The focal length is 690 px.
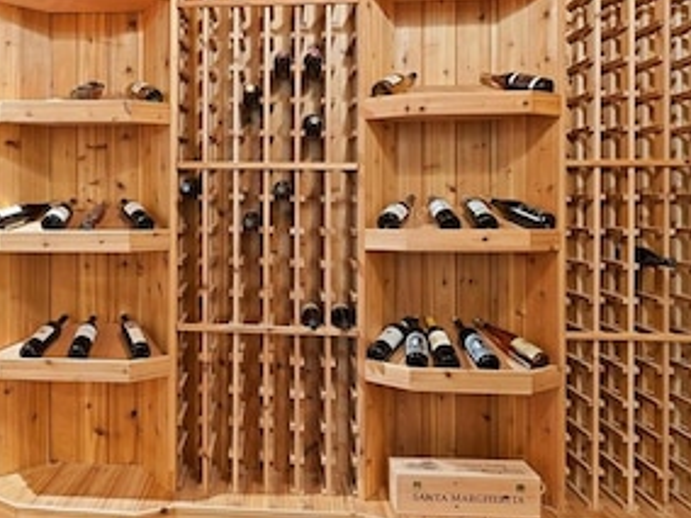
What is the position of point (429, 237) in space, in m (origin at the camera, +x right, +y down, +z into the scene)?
(0.27, -0.08, 2.52)

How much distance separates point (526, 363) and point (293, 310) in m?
0.85

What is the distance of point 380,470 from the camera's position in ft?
9.08

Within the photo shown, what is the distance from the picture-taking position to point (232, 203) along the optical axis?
2.64m

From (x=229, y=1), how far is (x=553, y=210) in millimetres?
1411

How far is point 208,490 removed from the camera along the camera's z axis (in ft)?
8.73

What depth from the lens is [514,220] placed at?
107 inches

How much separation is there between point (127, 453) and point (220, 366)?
56cm

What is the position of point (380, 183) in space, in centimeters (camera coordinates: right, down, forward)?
(11, -29, 266)

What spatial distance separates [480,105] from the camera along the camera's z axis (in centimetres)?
250

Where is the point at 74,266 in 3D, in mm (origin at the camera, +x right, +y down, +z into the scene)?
(-1118, 32, 2700)

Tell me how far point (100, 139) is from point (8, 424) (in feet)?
4.02

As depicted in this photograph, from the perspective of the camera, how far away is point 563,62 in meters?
2.67

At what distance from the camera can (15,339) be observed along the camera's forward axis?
2.63 metres

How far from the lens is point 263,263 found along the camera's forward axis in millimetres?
2663

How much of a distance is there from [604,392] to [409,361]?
2.81ft

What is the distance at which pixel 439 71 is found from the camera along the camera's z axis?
2.78 m

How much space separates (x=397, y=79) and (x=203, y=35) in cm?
74
